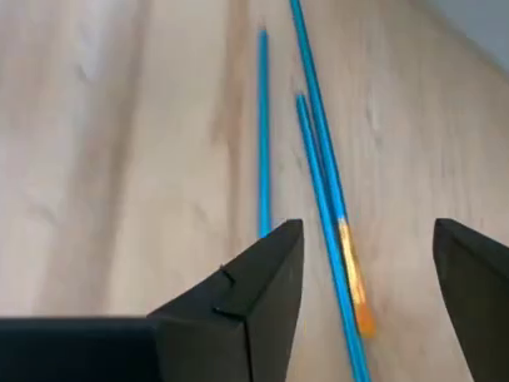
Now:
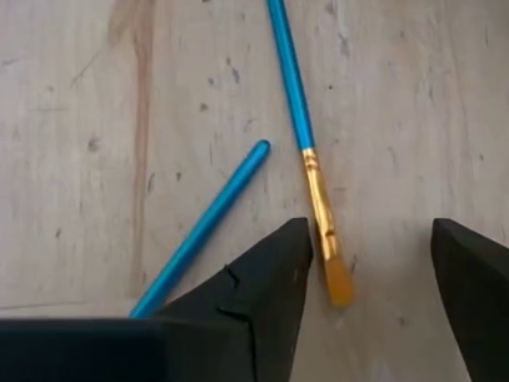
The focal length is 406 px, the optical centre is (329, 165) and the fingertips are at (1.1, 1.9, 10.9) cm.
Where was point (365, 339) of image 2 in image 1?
[392, 363]
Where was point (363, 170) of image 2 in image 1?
[388, 237]
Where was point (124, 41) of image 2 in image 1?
[221, 142]
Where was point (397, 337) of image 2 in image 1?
[418, 364]
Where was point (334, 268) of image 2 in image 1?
[362, 309]
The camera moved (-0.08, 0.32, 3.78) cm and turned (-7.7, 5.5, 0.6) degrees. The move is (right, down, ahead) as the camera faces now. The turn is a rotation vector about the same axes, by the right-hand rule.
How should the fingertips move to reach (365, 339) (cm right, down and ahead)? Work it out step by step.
Match in image 1: (392, 363)
Lens distortion: small
With the camera's turn undone = (392, 363) rotated by (7.7, -5.5, -0.6) degrees = (352, 297)
Disparity in y = 297 - 339 = -42 px
Pixels from centre = 297 - 165 = 132 px
Depth = (focal length · move down - pixels from centre · move ahead) / disparity = (406 · 0.32 - 132 · 3.78) / (-42) = (129.92 - 498.96) / (-42) = -369.04 / (-42) = 8.8 cm
Right of the camera = (x - centre x) · depth / focal length = (365 - 329) · 8.8 / 406 = 0.8 cm
Down from the camera = (y - centre y) · depth / focal length = (339 - 165) · 8.8 / 406 = 3.8 cm
Offset = (right, down, depth) - fingertips = (0.8, 3.8, 8.8) - (1.1, 1.9, 10.9) = (-0.3, 1.9, -2.1) cm
Would the fingertips close on that exact spot? maybe
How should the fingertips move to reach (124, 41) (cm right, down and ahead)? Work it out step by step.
Match in image 1: (221, 142)
Lens distortion: small
With the camera's turn undone = (221, 142) rotated by (7.7, -5.5, -0.6) degrees = (175, 86)
Disparity in x = 175 - 124 = 51 px
Pixels from centre = 175 - 329 = -154 px
Depth = (focal length · move right - pixels from centre · move ahead) / disparity = (406 · (-0.08) - (-154) · 3.78) / 51 = (-32.48 - (-582.12)) / 51 = 549.64 / 51 = 10.8 cm
Right of the camera = (x - centre x) · depth / focal length = (124 - 329) · 10.8 / 406 = -5.5 cm
Down from the camera = (y - centre y) · depth / focal length = (41 - 165) · 10.8 / 406 = -3.3 cm
Offset = (right, down, depth) - fingertips = (-5.5, -3.3, 10.8) - (1.1, 1.9, 10.9) = (-6.6, -5.2, -0.1) cm
Would the fingertips close on that exact spot? no
